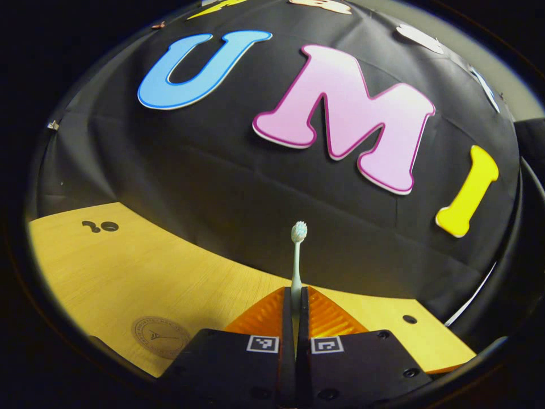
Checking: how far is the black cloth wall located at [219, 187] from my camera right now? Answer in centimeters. roughly 37.3 centimeters
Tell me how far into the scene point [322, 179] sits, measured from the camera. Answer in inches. roughly 13.1 inches
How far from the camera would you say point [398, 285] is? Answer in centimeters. roughly 39.8 centimeters
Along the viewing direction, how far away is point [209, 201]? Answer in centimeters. roughly 39.1 centimeters
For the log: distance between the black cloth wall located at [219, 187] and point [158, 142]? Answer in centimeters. roughly 21.1 centimeters
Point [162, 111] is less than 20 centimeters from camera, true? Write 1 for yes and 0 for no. 0
